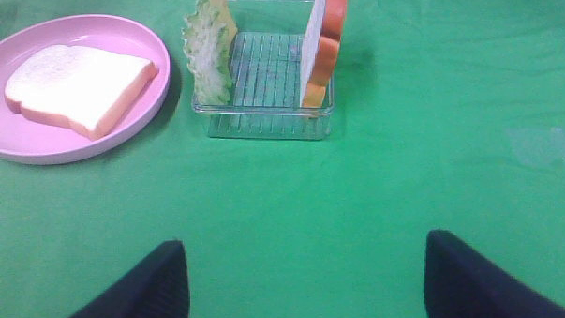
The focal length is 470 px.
To bring the plate at x=28, y=142 to the horizontal middle of the image, push it to the right.
Direction to move the gripper sideways, away from the bread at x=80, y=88: right.
The plate at x=28, y=142 reaches the tray at x=260, y=111 after moving, by the camera's directions, 0.22m to the right, 0.03m up and 0.02m back.
Sliding the plate at x=28, y=142 over to the bread would move it in the image in this vertical direction: up.
